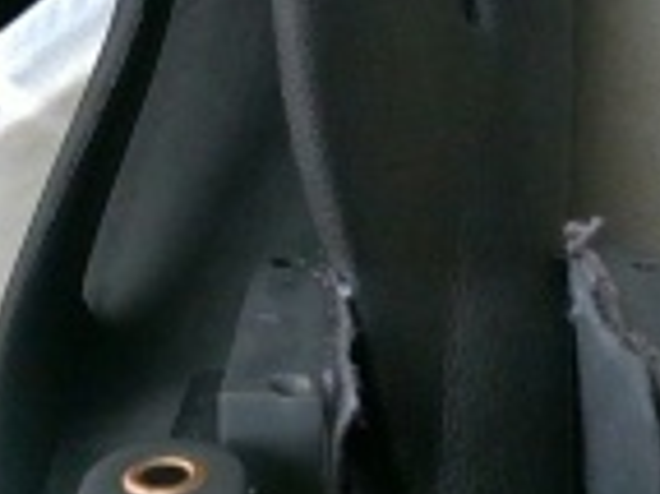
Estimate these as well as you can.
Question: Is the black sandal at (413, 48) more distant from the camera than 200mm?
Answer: Nope

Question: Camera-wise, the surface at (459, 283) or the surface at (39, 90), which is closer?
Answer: surface at (459, 283)

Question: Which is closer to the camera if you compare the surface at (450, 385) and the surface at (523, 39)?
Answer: surface at (450, 385)

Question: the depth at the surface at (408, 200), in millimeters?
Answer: 96

